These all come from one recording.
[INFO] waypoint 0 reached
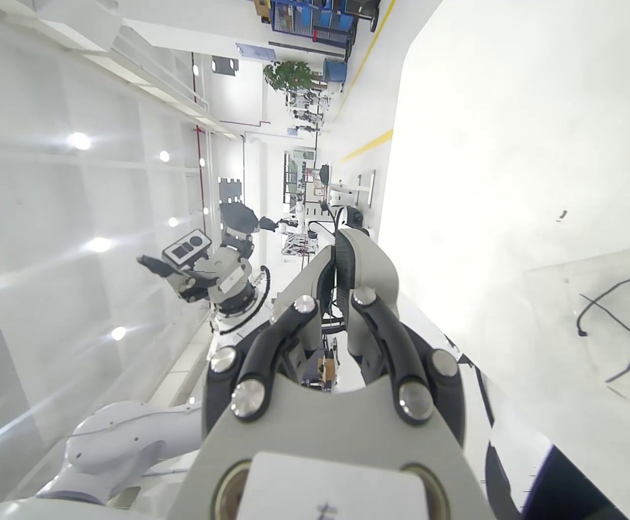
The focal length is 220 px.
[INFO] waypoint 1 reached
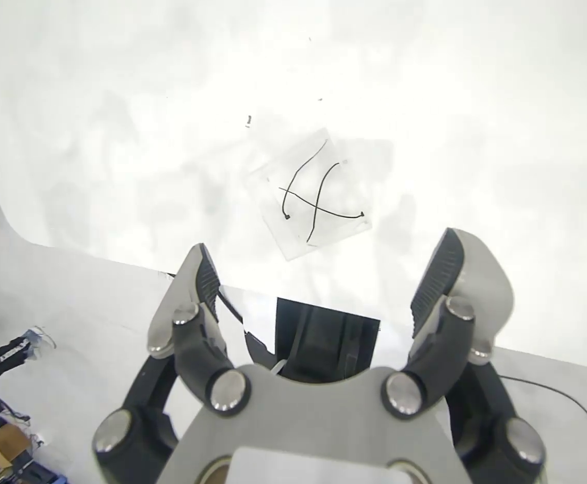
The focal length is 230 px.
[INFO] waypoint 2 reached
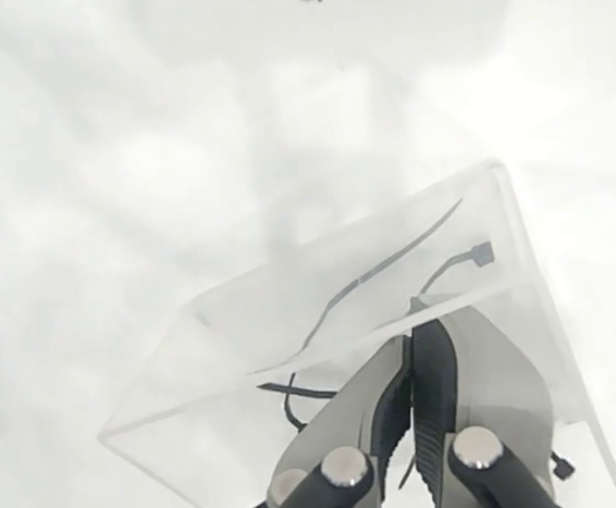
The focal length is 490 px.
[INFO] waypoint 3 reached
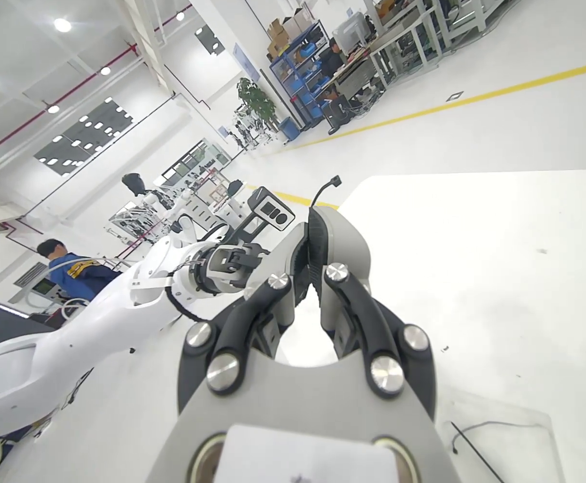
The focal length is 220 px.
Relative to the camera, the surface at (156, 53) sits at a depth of 4.84 m.
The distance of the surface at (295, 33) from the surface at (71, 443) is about 6.34 m.
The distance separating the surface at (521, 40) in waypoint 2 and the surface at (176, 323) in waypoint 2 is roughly 0.11 m.
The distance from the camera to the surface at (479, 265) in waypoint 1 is 0.07 m.
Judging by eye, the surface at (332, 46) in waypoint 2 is 0.10 m from the camera.
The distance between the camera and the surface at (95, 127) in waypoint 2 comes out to 0.12 m.
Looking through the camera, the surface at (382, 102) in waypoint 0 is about 2.57 m away.
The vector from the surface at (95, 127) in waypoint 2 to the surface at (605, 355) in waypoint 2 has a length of 0.14 m.
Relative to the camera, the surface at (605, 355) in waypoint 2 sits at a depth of 0.12 m.
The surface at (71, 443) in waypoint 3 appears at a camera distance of 2.49 m.
